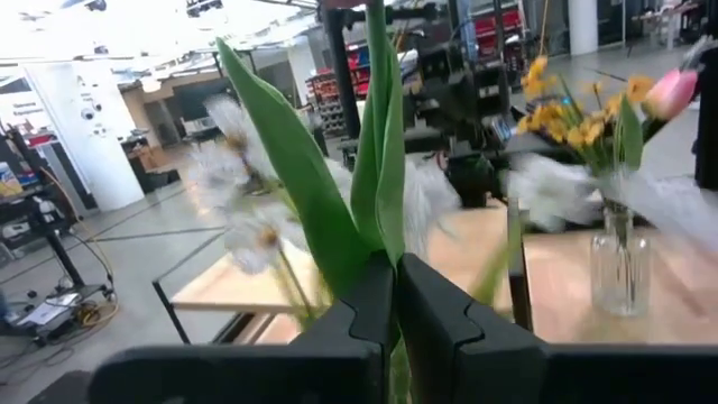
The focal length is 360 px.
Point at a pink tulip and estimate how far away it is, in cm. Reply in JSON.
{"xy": [669, 97], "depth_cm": 34.4}
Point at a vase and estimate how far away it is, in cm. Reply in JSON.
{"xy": [619, 246], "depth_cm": 42.8}
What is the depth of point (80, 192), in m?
4.627
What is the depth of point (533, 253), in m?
0.615
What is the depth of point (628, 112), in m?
0.364
